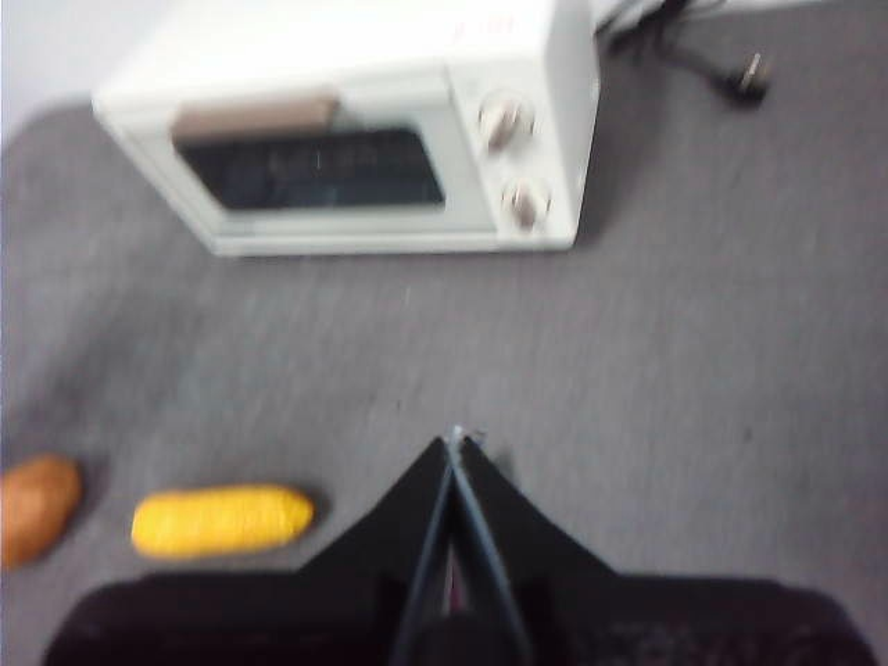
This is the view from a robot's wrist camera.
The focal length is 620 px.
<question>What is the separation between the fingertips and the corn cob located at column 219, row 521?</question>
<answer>I'd put it at 35.2 centimetres.</answer>
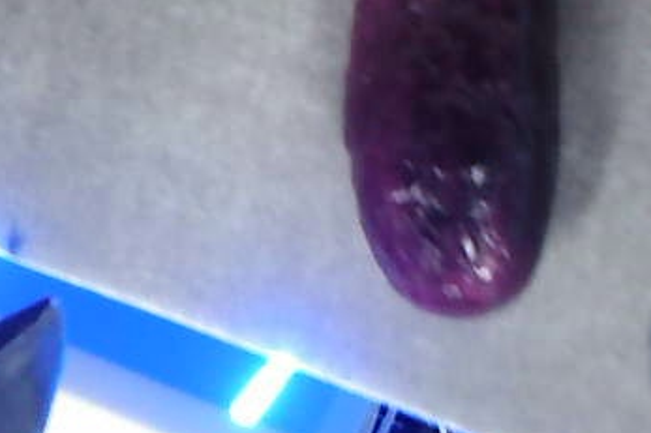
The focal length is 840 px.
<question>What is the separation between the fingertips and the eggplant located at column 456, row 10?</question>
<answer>I'd put it at 6.6 centimetres.</answer>
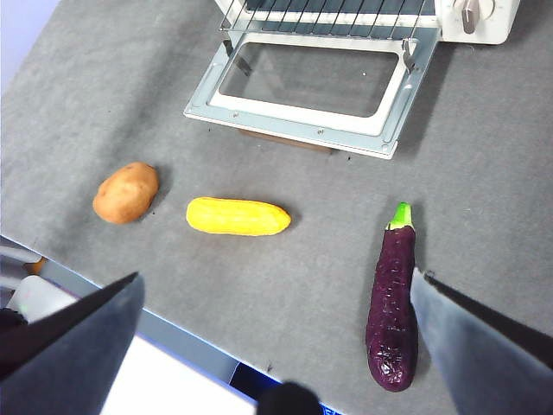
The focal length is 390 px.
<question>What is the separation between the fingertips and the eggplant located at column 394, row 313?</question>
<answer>I'd put it at 24.8 centimetres.</answer>
